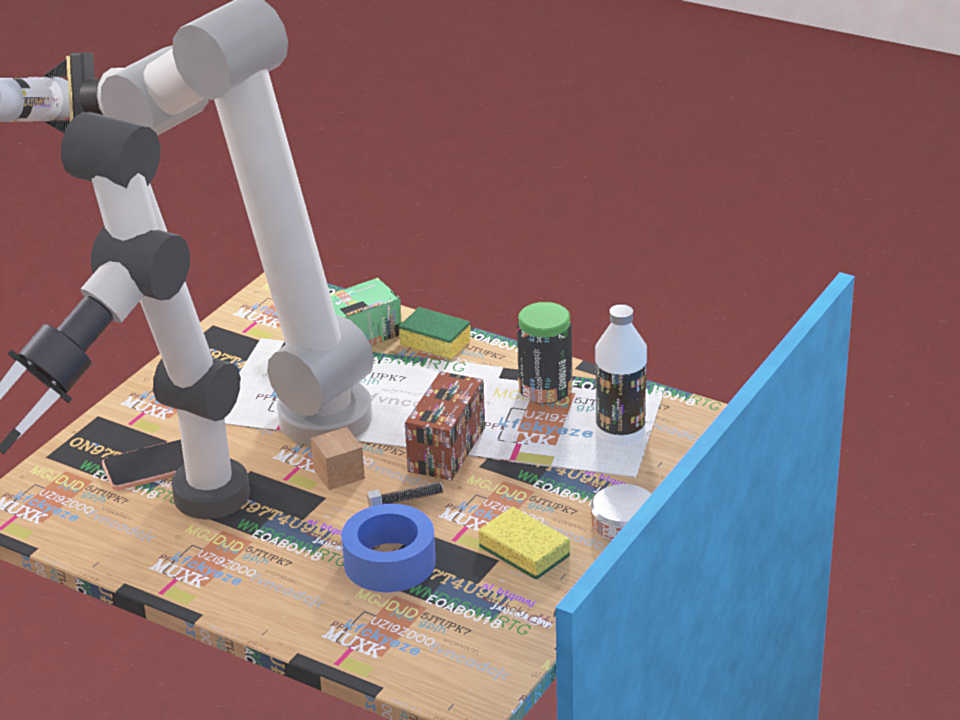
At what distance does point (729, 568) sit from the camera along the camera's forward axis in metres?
2.507

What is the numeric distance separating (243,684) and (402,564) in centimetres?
115.0

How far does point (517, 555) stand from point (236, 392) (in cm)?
41.4

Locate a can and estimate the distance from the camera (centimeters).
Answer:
(615, 508), 259.0 centimeters

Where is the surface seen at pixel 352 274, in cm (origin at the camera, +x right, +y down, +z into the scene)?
(-29.2, -19.6, 468.4)

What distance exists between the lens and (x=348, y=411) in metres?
2.781

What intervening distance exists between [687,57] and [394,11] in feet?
2.902

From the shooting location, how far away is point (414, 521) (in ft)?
8.400

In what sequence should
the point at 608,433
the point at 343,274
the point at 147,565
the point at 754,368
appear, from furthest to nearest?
the point at 343,274
the point at 754,368
the point at 608,433
the point at 147,565

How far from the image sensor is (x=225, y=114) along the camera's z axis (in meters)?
2.589

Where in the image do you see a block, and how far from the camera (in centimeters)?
(337,458), 267.7 centimeters

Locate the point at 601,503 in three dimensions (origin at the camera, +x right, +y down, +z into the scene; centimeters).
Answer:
(15.4, 18.2, 259.9)

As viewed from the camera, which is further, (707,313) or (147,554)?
(707,313)

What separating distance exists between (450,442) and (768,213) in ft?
7.694

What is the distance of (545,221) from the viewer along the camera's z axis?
4.855 meters

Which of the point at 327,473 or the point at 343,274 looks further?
the point at 343,274

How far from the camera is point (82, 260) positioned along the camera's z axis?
4774mm

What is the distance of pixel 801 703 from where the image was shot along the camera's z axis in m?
2.958

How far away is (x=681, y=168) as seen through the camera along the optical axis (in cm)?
504.9
